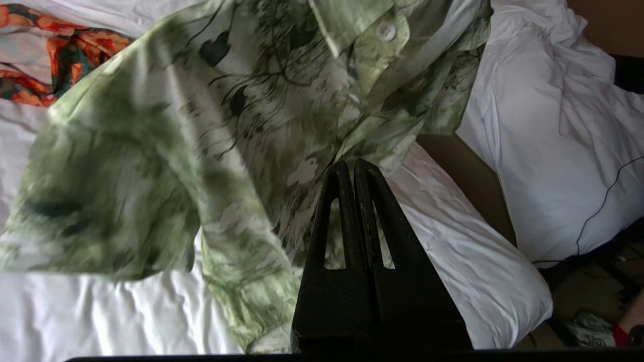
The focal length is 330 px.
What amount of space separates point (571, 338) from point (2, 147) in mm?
1851

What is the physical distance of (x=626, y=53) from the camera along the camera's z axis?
1422 millimetres

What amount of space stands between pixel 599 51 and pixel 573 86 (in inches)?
11.66

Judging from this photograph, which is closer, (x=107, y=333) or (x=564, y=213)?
(x=107, y=333)

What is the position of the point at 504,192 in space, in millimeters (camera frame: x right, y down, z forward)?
(754, 26, 1320)

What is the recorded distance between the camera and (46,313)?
20.00 inches

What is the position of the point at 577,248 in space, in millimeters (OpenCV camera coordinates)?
(926, 223, 1154)

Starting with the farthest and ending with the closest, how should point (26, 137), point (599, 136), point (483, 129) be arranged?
1. point (483, 129)
2. point (599, 136)
3. point (26, 137)

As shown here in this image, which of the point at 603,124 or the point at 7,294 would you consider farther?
the point at 603,124

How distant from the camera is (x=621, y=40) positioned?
4.696 feet

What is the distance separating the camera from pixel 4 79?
71.6 centimetres

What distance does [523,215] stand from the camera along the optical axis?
124.9 centimetres

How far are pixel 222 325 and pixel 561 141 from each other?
1214mm

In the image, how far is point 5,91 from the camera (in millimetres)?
711

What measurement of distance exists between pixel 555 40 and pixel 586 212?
0.796 m

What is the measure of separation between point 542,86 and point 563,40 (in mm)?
412

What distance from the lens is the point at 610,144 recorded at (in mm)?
1116

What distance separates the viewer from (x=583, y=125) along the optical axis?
115.0 centimetres

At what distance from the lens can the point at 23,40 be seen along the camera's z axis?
724 millimetres

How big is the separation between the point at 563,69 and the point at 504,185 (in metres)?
0.506

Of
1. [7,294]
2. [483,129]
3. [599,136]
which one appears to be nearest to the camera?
[7,294]

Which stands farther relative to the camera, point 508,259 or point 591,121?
point 591,121

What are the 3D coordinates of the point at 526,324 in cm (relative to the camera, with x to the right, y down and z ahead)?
(46.5, 31.3, 72.4)
